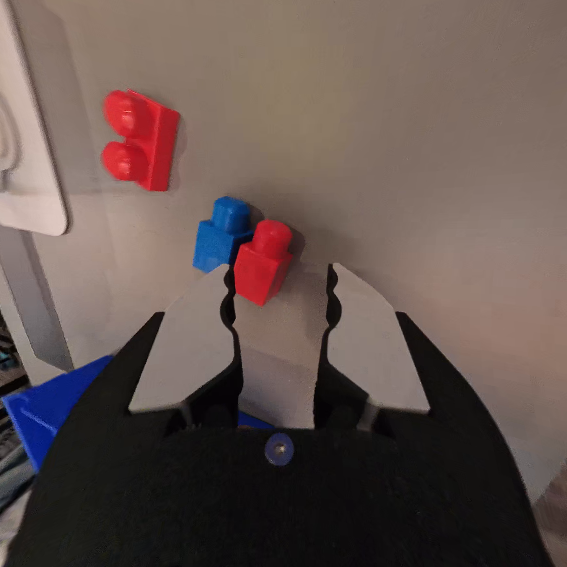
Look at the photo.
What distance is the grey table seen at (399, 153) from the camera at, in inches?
5.6 in, roughly.

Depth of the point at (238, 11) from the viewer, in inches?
Close to 5.8 in.

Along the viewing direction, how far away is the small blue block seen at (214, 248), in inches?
It's roughly 6.9 in from the lens.

